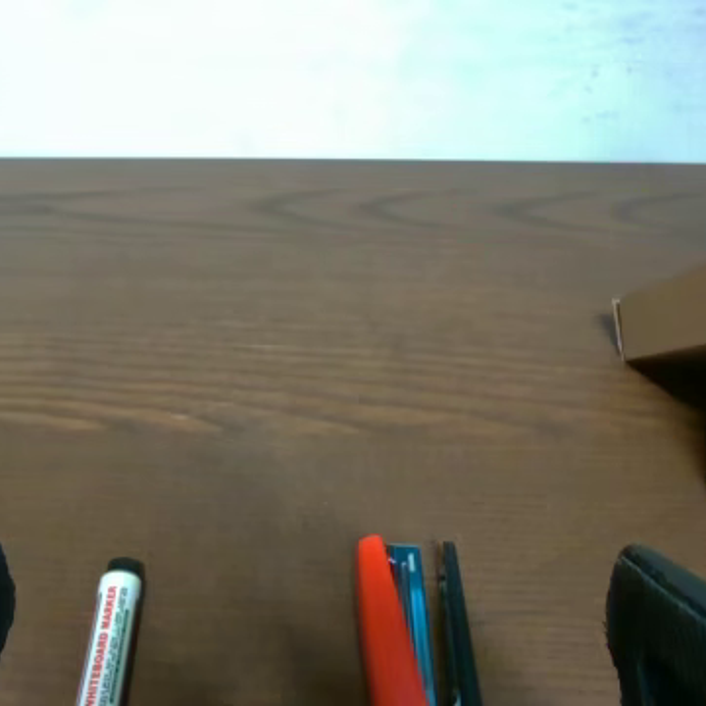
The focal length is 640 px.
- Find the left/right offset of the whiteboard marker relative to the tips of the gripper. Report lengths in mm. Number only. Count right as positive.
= -68
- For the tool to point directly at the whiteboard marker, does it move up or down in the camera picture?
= down
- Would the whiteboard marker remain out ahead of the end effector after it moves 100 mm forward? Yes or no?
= no
